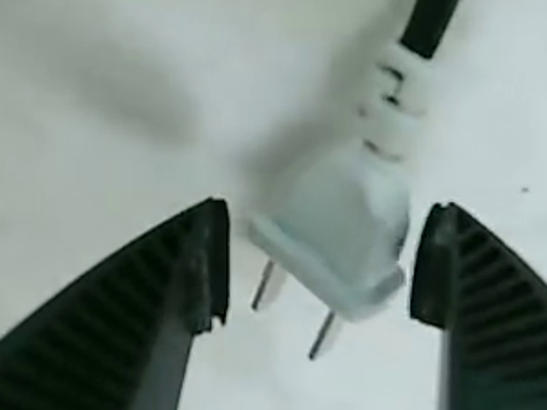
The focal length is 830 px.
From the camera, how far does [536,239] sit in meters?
0.139

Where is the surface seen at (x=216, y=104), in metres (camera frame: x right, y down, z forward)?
(-0.009, -0.015, 0.124)

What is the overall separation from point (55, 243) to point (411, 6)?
7.6cm

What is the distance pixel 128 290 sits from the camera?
112 millimetres

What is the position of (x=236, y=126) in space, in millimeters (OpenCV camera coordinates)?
(-6, -12, 126)

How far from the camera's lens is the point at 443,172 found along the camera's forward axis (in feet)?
0.427

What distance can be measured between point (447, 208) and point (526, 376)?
33mm

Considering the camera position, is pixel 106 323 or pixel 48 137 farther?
pixel 48 137

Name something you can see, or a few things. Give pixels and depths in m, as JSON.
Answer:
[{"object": "white plug", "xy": [336, 241], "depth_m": 0.125}]

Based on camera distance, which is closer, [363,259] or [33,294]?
[363,259]

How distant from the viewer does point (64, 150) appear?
131 mm

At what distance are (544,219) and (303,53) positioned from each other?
5.0 centimetres

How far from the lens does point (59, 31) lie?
11.6 cm

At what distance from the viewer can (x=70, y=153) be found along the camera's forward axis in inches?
5.20

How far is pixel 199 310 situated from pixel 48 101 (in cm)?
3.9

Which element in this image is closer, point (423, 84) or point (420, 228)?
point (423, 84)

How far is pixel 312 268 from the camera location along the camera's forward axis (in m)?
0.127

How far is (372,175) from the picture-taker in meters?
0.122
